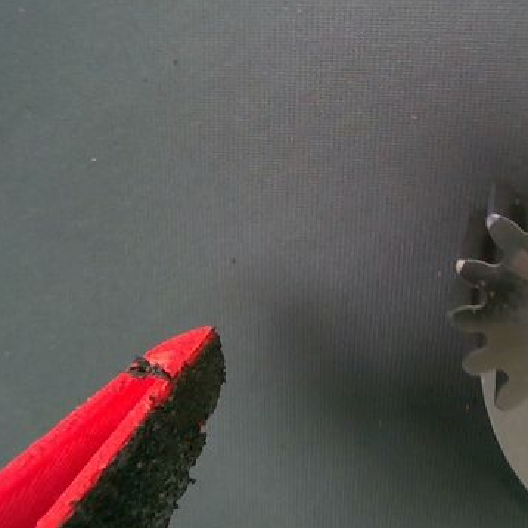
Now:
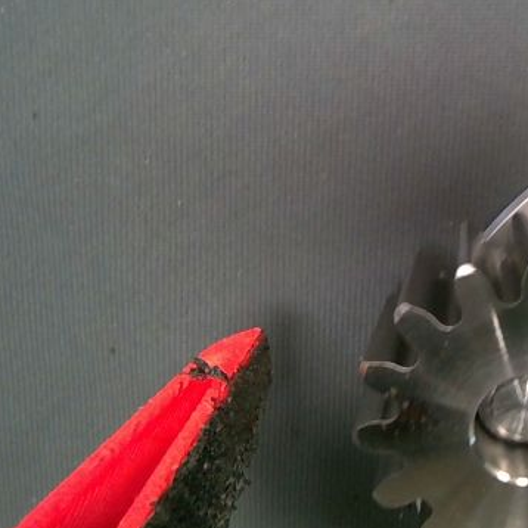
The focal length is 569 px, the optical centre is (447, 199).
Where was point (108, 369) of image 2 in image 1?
[229, 276]
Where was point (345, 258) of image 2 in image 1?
[430, 188]
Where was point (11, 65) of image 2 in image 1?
[157, 20]
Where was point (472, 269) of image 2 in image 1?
out of view
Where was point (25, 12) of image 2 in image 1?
out of view
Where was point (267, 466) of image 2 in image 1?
[357, 361]
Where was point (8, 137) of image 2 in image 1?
[153, 81]
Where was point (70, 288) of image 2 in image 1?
[200, 208]
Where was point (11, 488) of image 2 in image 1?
hidden
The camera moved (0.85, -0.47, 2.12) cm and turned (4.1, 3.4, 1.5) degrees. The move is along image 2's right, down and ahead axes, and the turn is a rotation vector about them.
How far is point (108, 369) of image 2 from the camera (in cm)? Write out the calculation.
Same point in image 1: (229, 276)
Lens distortion: small
With the camera's turn undone = (229, 276) rotated by (-4.1, -3.4, -1.5) degrees = (189, 327)
Disparity in x = 189 − 108 = 81 px
Pixels from centre = 189 − 447 = -258 px
Depth = (focal length × move right − pixels from centre × move ahead) ÷ disparity = (569 × 0.85 − (-258) × 2.12) ÷ 81 = (483.65 − (-546.96)) ÷ 81 = 1030.61 ÷ 81 = 12.7 cm
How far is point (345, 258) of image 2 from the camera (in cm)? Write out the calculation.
Same point in image 1: (430, 188)
Lens distortion: small
With the camera's turn undone = (430, 188) rotated by (-4.1, -3.4, -1.5) degrees = (396, 230)
Disparity in x = 396 − 345 = 51 px
Pixels from centre = 396 − 447 = -51 px
Depth = (focal length × move right − pixels from centre × move ahead) ÷ disparity = (569 × 0.85 − (-51) × 2.12) ÷ 51 = (483.65 − (-108.12)) ÷ 51 = 591.77 ÷ 51 = 11.6 cm
